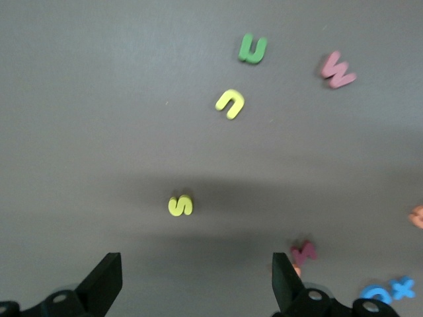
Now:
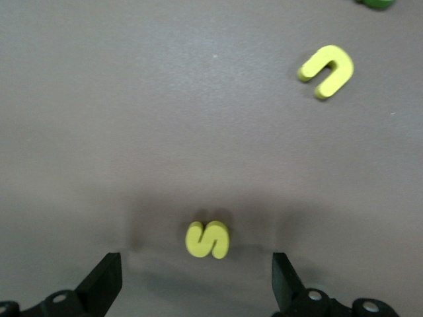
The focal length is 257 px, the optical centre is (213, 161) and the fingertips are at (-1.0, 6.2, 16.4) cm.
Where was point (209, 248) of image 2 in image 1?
[182, 210]
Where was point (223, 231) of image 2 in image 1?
[188, 199]
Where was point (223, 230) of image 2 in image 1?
[188, 198]
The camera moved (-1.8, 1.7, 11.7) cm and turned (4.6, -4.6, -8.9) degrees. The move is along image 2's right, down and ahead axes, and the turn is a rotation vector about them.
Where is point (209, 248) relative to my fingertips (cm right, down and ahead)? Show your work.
Same point in image 1: (182, 210)
Lens distortion: small, but the parallax is too slight for a reliable depth
Estimated depth ≈ 14.8 cm
Right of the camera = (x − centre x) × depth ÷ focal length = (209 − 213) × 14.8 ÷ 257 = -0.2 cm
Down from the camera = (y − centre y) × depth ÷ focal length = (248 − 161) × 14.8 ÷ 257 = 5.0 cm
From the fingertips = (right, down, depth) − fingertips = (-0.2, 5.0, 14.8) − (-1.0, 6.2, 16.4) = (0.8, -1.2, -1.6) cm
Would the fingertips close on that exact spot? maybe
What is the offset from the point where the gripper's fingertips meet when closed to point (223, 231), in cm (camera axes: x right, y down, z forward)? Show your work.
Same point in image 1: (188, 199)
Lens distortion: small
With the camera's turn undone = (188, 199) rotated by (-4.6, 4.6, 8.9) degrees = (201, 217)
Parallax in x = 201 − 223 = -22 px
Pixels from centre = 201 − 213 = -12 px
Depth = (focal length × move right − pixels from centre × move ahead) ÷ parallax = (257 × (-1.8) − (-12) × 11.7) ÷ (-22) = (-462.6 − (-140.4)) ÷ (-22) = -322.2 ÷ (-22) = 14.6 cm
Right of the camera = (x − centre x) × depth ÷ focal length = (223 − 213) × 14.6 ÷ 257 = 0.6 cm
Down from the camera = (y − centre y) × depth ÷ focal length = (231 − 161) × 14.6 ÷ 257 = 4.0 cm
From the fingertips = (right, down, depth) − fingertips = (0.6, 4.0, 14.6) − (-1.0, 6.2, 16.4) = (1.6, -2.2, -1.8) cm
Would the fingertips close on that exact spot? no
